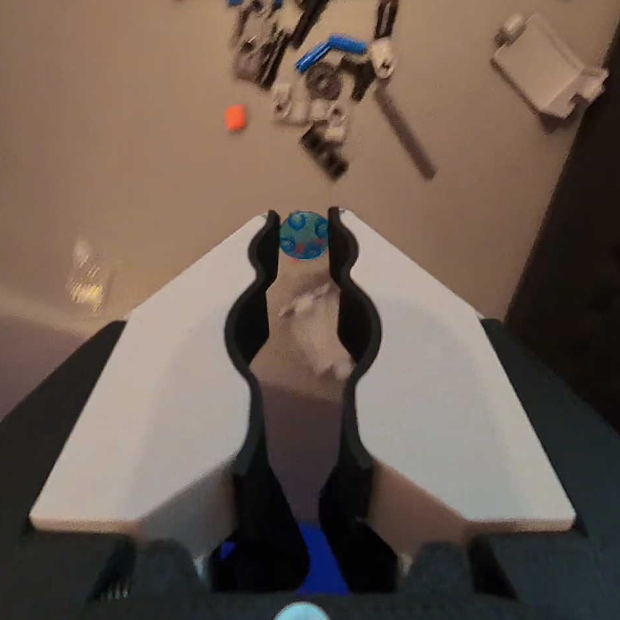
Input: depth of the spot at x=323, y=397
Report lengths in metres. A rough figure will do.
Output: 0.26 m
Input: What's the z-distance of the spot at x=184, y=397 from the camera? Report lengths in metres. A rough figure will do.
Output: 0.08 m
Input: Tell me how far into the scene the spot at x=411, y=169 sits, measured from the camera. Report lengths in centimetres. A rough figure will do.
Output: 23 cm
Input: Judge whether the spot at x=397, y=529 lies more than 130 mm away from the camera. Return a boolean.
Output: false
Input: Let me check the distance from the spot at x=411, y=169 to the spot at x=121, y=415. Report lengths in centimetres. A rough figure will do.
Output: 18 cm
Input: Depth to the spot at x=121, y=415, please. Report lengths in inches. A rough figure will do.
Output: 3 in
